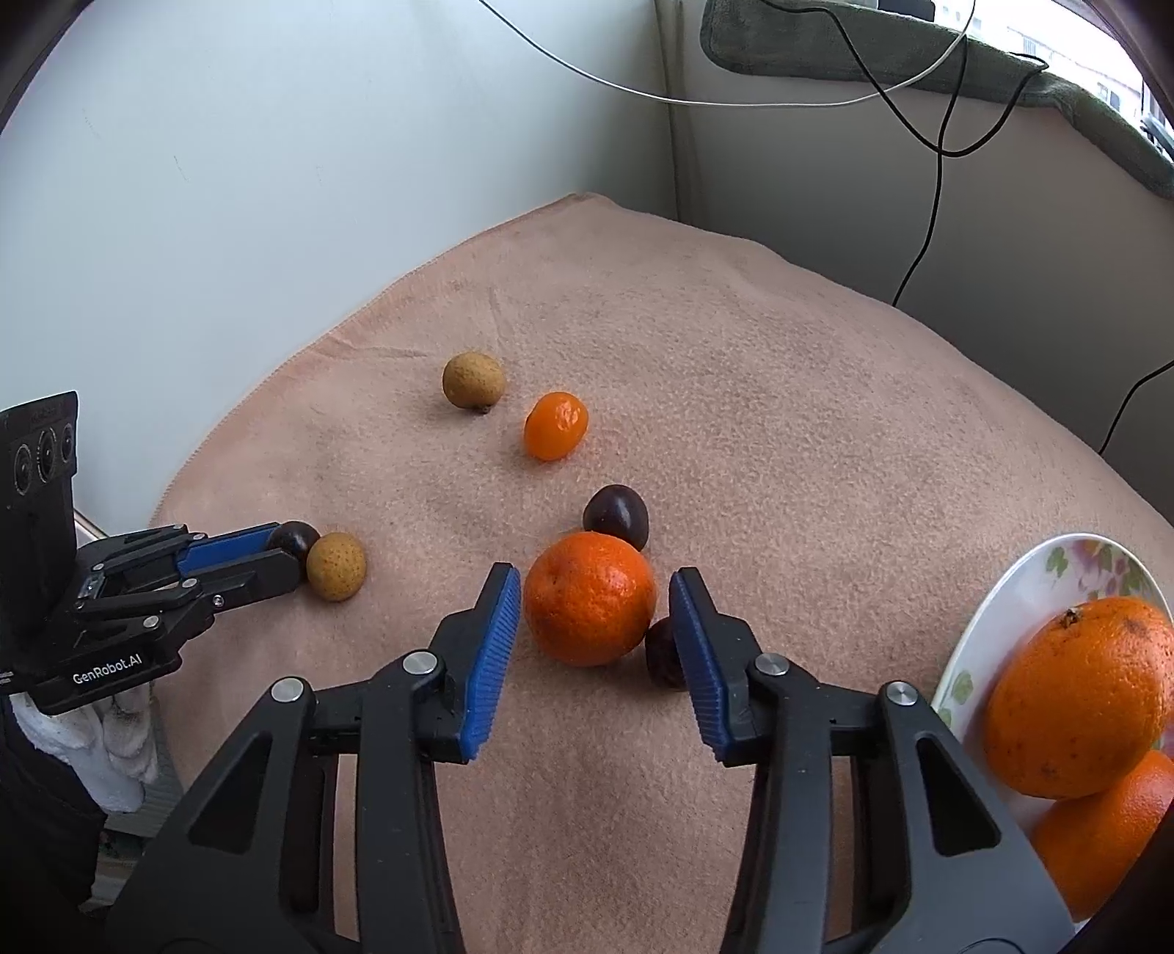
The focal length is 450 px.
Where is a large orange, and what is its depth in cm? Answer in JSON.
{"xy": [588, 594], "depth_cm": 11.9}
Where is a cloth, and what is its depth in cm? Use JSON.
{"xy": [850, 481], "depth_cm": 15.8}
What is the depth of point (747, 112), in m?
0.298
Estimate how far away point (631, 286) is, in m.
0.250
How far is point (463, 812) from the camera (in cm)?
10.8
